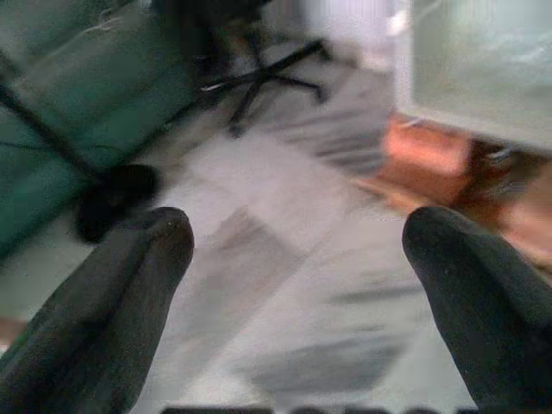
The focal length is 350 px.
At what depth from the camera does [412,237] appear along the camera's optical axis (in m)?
0.098

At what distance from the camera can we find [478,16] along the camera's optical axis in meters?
0.665

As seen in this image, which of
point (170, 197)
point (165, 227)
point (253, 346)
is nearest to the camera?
point (165, 227)

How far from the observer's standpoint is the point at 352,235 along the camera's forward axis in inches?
36.10

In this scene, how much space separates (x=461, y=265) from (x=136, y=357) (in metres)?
0.070

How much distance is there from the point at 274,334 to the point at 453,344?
80.0cm

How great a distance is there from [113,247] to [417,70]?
0.810m

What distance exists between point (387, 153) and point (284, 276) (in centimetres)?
43.9

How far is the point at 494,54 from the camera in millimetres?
690

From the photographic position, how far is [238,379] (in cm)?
79.2

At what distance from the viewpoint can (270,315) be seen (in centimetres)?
85.8

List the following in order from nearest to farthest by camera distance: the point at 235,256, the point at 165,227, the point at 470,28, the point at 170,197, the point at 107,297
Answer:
the point at 107,297 < the point at 165,227 < the point at 470,28 < the point at 235,256 < the point at 170,197

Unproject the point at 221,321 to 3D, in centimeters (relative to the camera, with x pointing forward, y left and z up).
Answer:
(88.7, 14.0, -29.5)

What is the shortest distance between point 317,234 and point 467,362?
0.886m

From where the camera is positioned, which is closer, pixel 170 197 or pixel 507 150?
pixel 507 150

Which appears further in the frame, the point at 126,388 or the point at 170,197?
the point at 170,197

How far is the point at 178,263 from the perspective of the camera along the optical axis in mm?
92

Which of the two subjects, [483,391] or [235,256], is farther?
[235,256]

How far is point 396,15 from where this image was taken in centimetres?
64.9

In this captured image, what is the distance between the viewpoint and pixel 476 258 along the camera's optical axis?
7.1 cm

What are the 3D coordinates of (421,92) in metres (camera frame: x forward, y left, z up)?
(0.794, -0.325, 0.250)

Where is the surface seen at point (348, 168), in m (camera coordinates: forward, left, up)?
(1.072, -0.218, 0.107)

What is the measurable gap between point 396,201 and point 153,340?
0.897 meters
